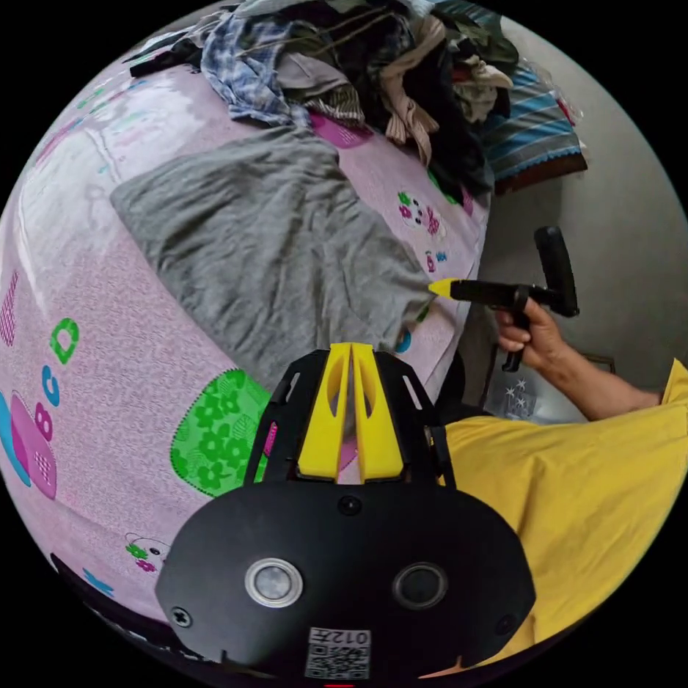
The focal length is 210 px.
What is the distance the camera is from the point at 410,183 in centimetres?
39.8

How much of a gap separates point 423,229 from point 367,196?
15.0cm

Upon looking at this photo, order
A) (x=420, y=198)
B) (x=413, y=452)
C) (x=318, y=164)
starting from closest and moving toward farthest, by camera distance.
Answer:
(x=413, y=452) < (x=318, y=164) < (x=420, y=198)

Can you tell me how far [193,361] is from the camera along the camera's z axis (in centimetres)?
18.3

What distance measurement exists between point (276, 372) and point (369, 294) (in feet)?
0.549

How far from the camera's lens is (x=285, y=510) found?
0.043 metres

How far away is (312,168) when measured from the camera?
0.784ft

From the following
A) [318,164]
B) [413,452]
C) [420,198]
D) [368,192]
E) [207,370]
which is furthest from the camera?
[420,198]

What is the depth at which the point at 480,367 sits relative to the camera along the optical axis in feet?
6.393

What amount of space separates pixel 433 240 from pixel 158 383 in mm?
536

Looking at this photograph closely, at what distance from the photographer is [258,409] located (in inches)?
8.43

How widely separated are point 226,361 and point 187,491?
0.157 meters

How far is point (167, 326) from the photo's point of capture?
0.170 m

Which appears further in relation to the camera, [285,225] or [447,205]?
[447,205]

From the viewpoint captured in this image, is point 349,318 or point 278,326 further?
point 349,318

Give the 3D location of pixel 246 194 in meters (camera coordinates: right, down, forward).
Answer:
(-0.122, -0.190, 0.205)

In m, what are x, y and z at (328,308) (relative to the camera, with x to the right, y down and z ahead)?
(-0.020, -0.044, 0.255)

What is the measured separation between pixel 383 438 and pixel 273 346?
0.170m

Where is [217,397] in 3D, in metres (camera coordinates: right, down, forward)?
(-0.136, 0.057, 0.193)

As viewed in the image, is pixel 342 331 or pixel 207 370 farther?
pixel 342 331

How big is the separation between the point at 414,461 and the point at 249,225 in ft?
0.887

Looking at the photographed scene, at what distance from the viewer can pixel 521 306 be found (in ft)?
0.689

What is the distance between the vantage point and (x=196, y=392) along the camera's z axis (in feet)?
0.598
